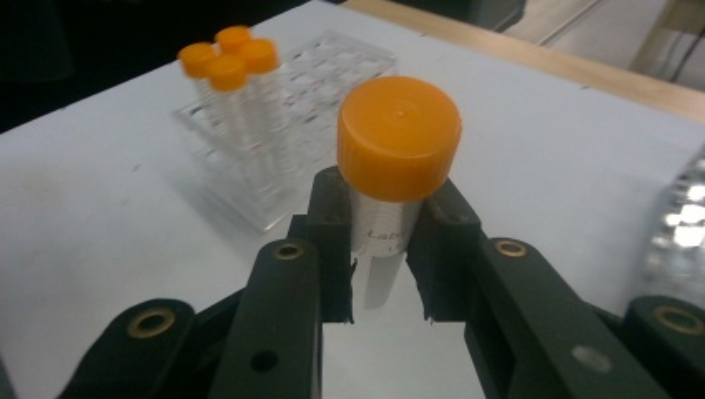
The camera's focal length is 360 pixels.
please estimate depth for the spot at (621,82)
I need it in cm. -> Approximately 40 cm.
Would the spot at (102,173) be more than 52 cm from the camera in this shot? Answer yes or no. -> no
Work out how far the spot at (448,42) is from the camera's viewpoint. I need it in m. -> Roughly 0.44 m from the viewpoint.
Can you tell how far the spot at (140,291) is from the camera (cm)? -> 24 cm.
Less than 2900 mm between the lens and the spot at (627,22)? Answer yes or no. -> yes
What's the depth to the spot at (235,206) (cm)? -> The spot at (235,206) sits about 28 cm away.
